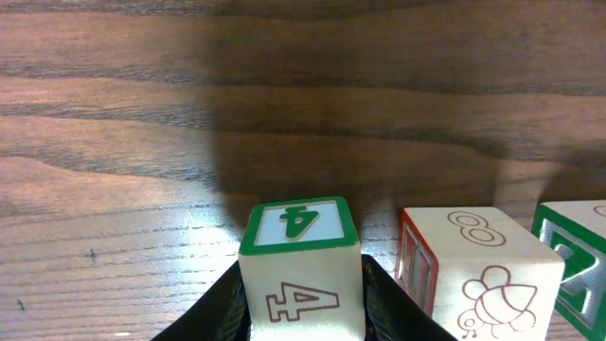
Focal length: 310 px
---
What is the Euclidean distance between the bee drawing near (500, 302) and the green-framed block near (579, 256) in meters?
0.031m

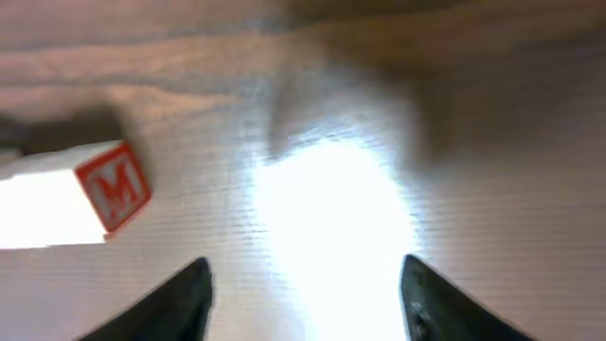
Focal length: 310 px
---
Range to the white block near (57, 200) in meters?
0.114m

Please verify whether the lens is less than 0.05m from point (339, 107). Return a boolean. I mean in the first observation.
false

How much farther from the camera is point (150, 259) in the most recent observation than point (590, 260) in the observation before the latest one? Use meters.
0.088m

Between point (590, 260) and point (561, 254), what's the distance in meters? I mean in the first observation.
0.009m

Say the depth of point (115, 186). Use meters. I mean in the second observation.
0.124m

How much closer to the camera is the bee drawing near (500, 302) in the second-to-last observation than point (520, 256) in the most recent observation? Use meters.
0.049m

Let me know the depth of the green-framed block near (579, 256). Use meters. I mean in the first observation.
0.084m

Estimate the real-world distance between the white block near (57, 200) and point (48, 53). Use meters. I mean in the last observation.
0.062m

